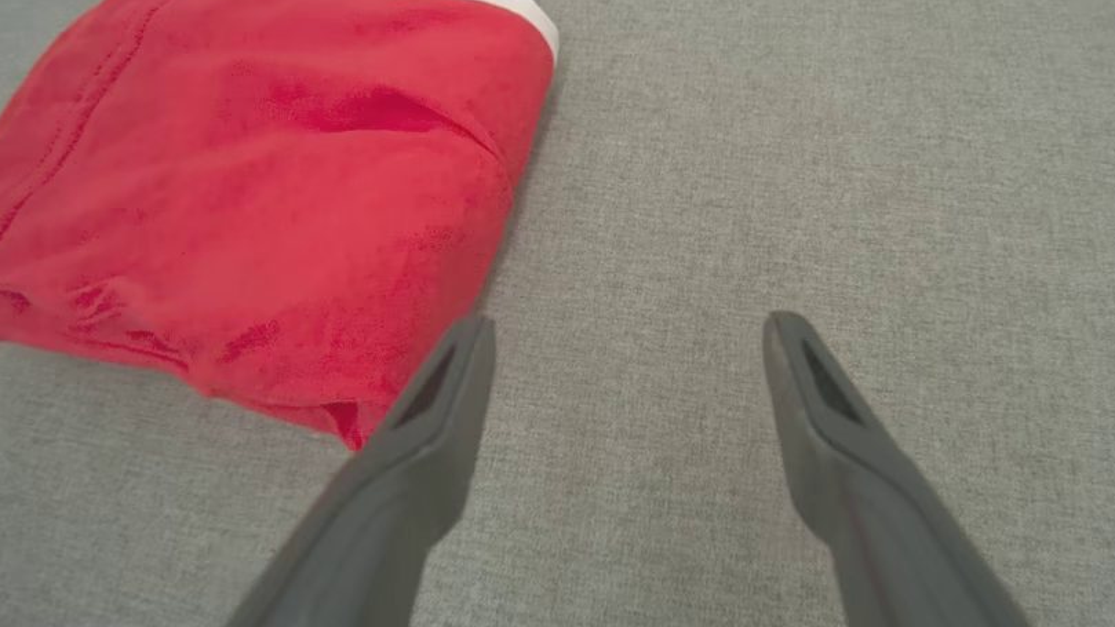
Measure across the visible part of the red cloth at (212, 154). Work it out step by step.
True size ≈ 15.4 cm
Endpoints: (12, 96), (499, 239)
Size in the image = √((499 - 12)² + (239 - 96)²) = 508 px
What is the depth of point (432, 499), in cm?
8.3
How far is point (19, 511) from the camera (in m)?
0.191
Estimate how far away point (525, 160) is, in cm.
22.0
